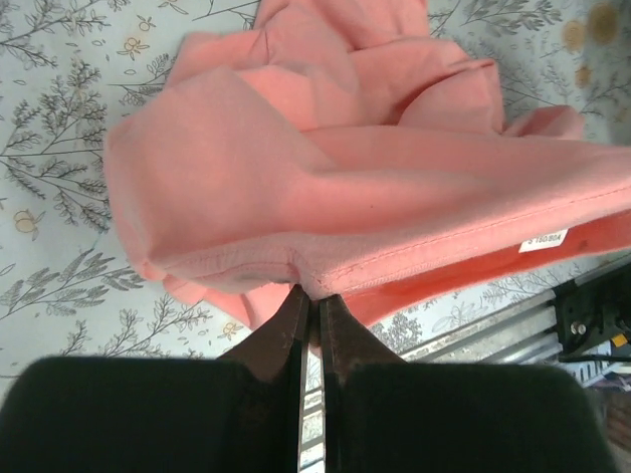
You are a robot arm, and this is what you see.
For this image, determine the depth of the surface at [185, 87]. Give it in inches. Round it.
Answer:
8
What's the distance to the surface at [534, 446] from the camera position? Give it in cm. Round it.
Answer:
3
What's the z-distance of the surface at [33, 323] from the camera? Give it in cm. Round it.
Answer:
25
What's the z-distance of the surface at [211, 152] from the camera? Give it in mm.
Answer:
187
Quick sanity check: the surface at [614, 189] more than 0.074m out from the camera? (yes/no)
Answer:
yes
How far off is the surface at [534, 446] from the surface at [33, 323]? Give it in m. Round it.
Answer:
0.30
